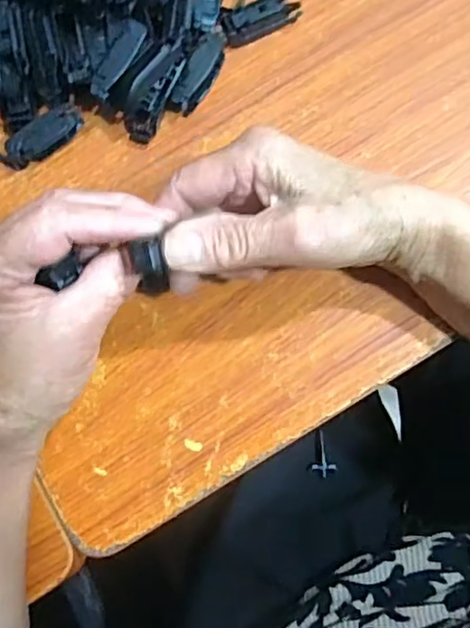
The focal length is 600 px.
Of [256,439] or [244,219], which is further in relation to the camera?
[256,439]

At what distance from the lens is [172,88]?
349 mm

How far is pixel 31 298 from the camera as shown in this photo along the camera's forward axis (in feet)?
0.84

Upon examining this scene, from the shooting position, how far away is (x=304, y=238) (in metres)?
0.26

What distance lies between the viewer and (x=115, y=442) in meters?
0.33

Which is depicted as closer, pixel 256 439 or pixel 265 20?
pixel 256 439

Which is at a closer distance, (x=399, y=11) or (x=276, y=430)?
(x=276, y=430)

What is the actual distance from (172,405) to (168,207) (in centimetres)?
11.1

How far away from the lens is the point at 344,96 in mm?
359

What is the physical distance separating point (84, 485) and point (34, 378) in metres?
0.09

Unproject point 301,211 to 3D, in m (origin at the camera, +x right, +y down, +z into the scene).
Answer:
(0.028, -0.044, 0.255)

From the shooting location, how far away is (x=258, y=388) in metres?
0.33

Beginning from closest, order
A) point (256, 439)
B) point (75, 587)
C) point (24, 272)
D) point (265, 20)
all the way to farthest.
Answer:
point (24, 272) → point (256, 439) → point (265, 20) → point (75, 587)

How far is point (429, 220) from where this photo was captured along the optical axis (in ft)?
0.91

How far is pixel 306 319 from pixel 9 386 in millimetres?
161

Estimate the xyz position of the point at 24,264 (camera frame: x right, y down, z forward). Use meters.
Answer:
(-0.088, -0.021, 0.248)

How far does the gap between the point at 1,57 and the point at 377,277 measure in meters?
0.25

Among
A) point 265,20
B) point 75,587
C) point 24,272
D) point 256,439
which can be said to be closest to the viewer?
point 24,272

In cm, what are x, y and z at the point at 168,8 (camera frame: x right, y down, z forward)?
(-4.0, -18.4, 35.7)

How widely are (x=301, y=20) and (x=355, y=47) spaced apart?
3.8cm

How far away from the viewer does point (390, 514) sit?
428 mm

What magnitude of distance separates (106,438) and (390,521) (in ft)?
0.71

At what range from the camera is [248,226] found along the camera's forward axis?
0.26 metres
